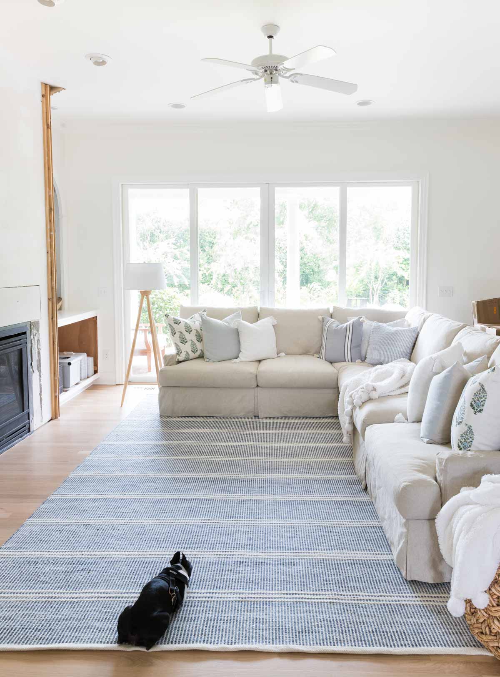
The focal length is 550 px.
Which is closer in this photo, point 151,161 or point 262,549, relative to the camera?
point 262,549

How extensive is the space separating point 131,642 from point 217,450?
1931 mm

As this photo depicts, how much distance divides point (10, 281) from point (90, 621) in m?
2.59

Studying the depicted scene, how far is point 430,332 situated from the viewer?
13.1 feet

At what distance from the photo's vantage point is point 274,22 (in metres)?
3.18

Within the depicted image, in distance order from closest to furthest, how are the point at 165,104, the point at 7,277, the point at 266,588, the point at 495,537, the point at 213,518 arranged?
the point at 495,537 → the point at 266,588 → the point at 213,518 → the point at 7,277 → the point at 165,104

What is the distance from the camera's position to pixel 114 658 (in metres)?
1.78

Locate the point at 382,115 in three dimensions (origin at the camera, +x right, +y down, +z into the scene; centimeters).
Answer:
(124, -209, 515)

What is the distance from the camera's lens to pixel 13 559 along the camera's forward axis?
234 centimetres

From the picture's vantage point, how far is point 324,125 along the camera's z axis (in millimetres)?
5398

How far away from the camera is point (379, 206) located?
18.3 ft

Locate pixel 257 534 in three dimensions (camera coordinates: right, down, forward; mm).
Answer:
(36, 918, 2572)

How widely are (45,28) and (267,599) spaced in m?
3.29

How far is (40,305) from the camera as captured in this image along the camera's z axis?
14.0 feet

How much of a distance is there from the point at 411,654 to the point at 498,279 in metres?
4.46

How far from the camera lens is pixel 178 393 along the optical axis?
4.52 metres

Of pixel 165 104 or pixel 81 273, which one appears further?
pixel 81 273

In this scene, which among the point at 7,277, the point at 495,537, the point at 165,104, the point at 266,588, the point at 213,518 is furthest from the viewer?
the point at 165,104

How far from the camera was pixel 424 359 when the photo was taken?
2.91m

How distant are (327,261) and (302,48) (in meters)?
2.34

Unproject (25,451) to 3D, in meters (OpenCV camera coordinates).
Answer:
(-1.53, 0.77, 3.74)

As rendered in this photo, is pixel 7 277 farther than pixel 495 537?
Yes

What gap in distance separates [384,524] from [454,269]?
11.9 feet
